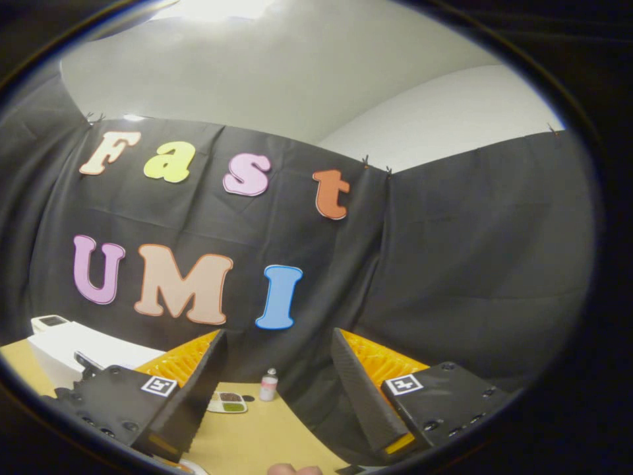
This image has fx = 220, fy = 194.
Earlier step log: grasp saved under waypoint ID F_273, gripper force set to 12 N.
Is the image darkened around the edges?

Yes, the corners and edges are black around the rounded fisheye view.

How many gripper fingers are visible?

There are two gripper fingers visible.

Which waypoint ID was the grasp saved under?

F_273

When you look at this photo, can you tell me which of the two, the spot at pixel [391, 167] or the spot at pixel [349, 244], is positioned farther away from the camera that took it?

The spot at pixel [391, 167].

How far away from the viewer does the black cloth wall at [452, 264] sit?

About 70.8 cm.

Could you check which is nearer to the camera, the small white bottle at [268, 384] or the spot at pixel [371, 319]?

The small white bottle at [268, 384].

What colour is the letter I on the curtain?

Blue

